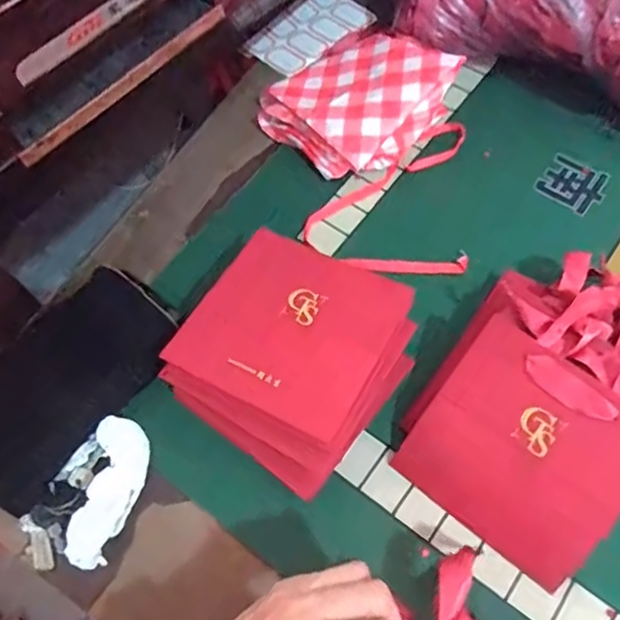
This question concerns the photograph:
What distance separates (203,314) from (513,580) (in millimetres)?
289

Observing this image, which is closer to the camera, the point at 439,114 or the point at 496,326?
the point at 496,326

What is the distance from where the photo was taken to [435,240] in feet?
1.86

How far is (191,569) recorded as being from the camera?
429 mm

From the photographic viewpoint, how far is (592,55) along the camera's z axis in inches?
20.55

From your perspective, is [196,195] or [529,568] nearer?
[529,568]

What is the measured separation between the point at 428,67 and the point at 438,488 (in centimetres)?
37.6

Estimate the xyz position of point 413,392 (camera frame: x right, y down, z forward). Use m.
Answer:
(0.084, 0.067, 0.474)

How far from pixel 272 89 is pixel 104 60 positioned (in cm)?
19.3

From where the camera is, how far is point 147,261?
0.55 m

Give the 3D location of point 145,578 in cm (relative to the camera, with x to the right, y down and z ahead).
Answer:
(-12.1, 19.7, 42.8)

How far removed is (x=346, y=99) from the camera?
55.9 centimetres

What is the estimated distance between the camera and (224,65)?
591 millimetres

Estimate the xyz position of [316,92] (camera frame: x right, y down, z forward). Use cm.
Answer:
(0.7, -22.1, 59.1)

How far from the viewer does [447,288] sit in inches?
20.03

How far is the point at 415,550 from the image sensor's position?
16.62 inches

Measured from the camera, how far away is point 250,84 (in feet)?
2.07

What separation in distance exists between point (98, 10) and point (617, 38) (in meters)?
0.42

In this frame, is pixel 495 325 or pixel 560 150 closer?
pixel 495 325

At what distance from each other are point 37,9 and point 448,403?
1.241 ft

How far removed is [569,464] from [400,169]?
307mm
